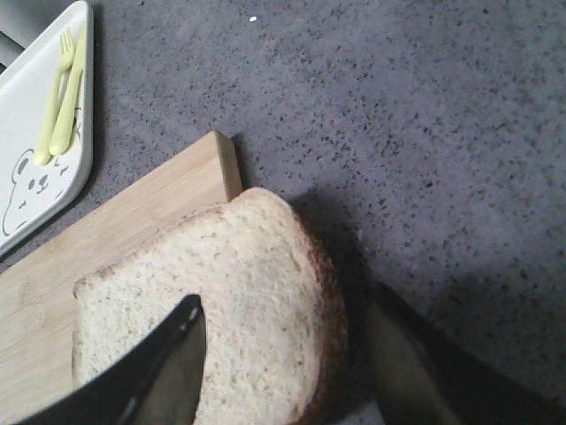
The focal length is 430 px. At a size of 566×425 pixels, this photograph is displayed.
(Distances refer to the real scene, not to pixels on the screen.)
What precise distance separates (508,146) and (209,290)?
13.2 centimetres

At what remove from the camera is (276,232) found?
17.3 centimetres

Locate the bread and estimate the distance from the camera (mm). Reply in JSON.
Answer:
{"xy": [240, 300], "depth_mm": 170}

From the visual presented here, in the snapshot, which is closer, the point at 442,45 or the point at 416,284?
the point at 416,284

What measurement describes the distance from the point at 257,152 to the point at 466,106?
111 millimetres

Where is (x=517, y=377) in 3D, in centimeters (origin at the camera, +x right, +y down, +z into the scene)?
(7.6, 5.6, 14.0)

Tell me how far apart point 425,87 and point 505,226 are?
7.6cm

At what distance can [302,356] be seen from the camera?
14.8 cm

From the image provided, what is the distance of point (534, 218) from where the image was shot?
15.5cm

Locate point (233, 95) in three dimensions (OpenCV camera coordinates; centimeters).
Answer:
(-3.0, -6.9, 28.0)

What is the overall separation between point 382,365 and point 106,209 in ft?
0.741

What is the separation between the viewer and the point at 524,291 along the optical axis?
0.148m

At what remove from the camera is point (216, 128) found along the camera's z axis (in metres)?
0.277

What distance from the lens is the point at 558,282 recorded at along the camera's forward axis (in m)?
0.144

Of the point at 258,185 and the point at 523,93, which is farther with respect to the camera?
the point at 258,185

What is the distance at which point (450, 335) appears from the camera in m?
0.156

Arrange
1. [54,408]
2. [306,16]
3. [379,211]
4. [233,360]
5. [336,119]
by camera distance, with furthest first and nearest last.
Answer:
[306,16], [336,119], [379,211], [233,360], [54,408]

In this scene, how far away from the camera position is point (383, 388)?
0.102 m
